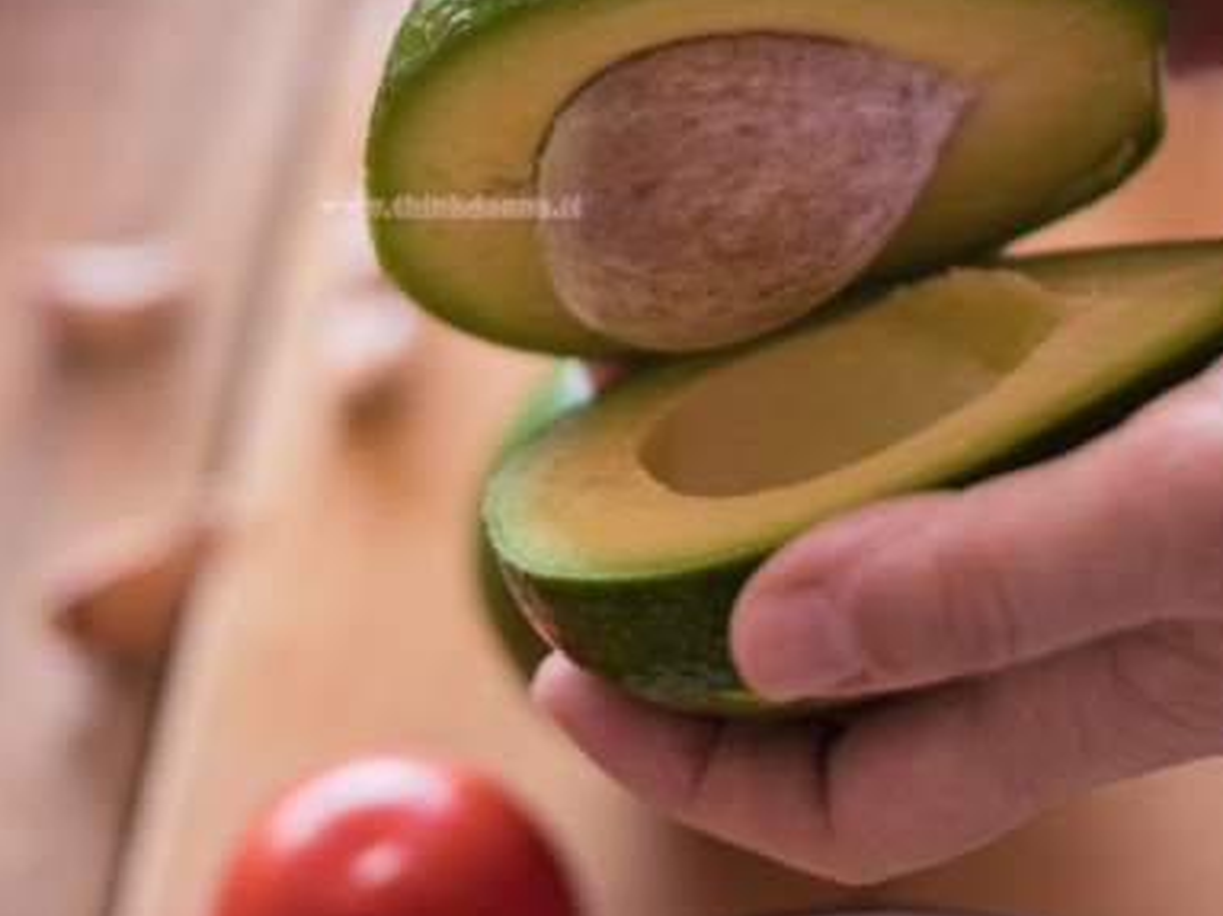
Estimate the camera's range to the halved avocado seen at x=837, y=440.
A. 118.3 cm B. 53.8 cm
B
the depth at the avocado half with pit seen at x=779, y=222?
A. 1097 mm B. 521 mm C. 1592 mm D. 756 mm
B
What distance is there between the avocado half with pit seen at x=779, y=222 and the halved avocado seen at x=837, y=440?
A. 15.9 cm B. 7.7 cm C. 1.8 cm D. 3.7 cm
D
